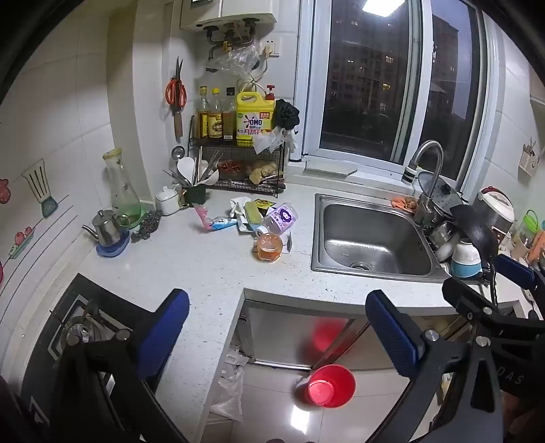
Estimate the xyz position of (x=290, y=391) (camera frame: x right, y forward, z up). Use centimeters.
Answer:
(7.8, 80.5, -81.2)

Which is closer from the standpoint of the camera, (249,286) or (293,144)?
(249,286)

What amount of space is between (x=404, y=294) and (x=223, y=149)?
2.717ft

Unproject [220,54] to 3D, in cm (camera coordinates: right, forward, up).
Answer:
(-19.6, 53.0, 62.5)

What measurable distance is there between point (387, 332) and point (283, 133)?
0.687 meters

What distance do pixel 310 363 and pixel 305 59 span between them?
1.301m

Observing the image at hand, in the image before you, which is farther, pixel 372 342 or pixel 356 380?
pixel 356 380

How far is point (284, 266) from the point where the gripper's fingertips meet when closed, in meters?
0.383

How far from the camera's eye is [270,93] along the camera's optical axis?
0.613 metres

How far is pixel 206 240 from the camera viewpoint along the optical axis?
0.566m

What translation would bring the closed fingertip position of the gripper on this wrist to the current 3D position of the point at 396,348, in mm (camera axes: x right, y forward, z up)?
(53, -62, -18)

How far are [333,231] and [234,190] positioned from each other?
43.7 cm

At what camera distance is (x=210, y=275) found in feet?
1.544

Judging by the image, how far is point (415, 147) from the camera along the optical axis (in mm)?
737

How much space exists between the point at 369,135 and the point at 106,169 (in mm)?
1048

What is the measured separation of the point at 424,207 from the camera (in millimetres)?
638

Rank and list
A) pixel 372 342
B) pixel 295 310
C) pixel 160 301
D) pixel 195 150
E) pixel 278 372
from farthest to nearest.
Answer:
pixel 278 372 > pixel 195 150 > pixel 372 342 > pixel 295 310 > pixel 160 301

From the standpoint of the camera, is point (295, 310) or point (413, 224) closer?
point (295, 310)

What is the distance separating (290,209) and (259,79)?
1.651ft

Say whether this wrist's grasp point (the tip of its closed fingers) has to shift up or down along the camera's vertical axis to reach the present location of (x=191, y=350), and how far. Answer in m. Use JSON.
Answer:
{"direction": "down", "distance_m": 0.195}

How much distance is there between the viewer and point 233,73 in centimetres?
54.0

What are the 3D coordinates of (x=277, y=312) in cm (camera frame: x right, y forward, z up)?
(0.7, 51.6, -22.1)

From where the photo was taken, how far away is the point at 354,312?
0.440 meters

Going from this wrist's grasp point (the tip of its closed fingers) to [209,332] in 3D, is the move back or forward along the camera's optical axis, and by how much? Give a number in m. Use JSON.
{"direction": "forward", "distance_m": 0.228}

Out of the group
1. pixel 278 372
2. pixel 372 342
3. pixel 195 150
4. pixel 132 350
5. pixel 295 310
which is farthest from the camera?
pixel 278 372

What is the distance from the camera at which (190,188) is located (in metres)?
0.648

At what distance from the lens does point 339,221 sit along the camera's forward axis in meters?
0.813
